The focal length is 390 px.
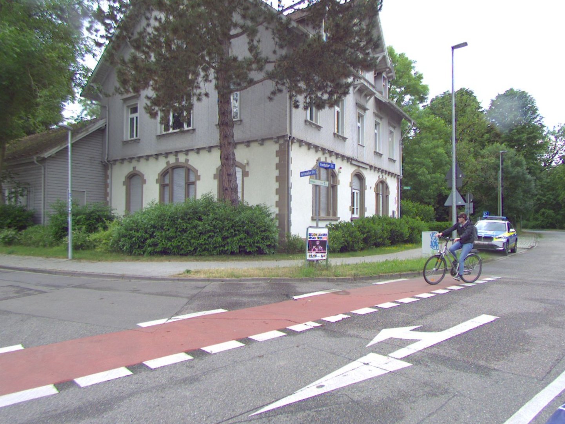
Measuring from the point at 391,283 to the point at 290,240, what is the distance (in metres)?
5.96

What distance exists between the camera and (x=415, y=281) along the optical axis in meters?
9.72

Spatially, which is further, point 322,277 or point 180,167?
point 180,167

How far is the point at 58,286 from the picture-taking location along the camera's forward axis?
28.8ft

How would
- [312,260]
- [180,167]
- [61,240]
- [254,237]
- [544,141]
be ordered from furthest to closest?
[544,141]
[180,167]
[61,240]
[254,237]
[312,260]

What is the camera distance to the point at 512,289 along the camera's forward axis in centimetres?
862

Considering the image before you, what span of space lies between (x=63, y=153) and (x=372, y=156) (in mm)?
18318

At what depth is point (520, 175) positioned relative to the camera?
49.6m

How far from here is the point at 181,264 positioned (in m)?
11.7

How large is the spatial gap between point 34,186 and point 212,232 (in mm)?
13987

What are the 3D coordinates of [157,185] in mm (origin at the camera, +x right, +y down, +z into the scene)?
(-6756, -1374, 20662)

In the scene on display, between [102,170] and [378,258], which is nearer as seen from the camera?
[378,258]

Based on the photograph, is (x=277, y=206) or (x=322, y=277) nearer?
(x=322, y=277)

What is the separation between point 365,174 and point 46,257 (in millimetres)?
17505

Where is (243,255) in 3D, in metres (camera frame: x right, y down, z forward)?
(-1.39, 1.49, 13.57)

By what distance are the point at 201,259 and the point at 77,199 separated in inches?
516

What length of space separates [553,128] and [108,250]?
72196 mm

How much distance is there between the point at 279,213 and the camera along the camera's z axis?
53.9ft

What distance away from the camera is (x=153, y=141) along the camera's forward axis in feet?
67.7

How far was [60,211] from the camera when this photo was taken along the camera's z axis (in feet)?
56.3

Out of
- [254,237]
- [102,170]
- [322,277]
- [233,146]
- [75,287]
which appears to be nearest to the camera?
[75,287]

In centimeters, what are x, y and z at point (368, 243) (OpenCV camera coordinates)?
(390, 140, 1807)

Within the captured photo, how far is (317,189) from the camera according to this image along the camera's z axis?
1902cm
